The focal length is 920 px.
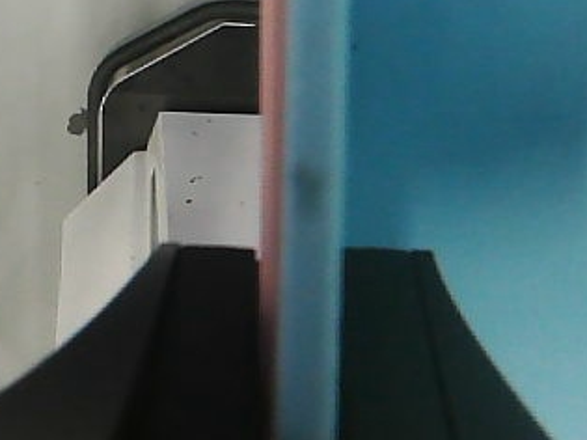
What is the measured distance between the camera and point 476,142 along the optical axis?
0.536 ft

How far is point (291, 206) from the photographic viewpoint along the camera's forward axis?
94mm

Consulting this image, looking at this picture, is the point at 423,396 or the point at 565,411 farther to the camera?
the point at 565,411

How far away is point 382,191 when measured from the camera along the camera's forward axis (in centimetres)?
16.5

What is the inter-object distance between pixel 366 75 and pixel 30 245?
1.08 m

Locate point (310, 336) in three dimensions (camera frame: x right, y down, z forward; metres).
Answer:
(0.002, 0.012, 0.094)

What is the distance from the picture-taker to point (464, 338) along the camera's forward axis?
0.339 ft

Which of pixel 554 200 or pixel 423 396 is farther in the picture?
pixel 554 200

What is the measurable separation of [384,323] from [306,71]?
0.03m

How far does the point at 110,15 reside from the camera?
1.00m

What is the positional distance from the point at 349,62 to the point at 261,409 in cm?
8.5

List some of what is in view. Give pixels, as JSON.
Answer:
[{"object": "white block", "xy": [161, 215]}]

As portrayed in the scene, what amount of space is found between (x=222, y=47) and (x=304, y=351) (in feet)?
3.33

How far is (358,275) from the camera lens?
0.11 meters

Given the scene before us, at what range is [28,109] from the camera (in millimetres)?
997

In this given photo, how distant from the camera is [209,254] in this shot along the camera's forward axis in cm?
12.0

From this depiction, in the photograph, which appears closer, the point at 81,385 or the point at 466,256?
the point at 81,385

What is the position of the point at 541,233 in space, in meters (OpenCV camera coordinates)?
(0.046, 0.002, 0.170)
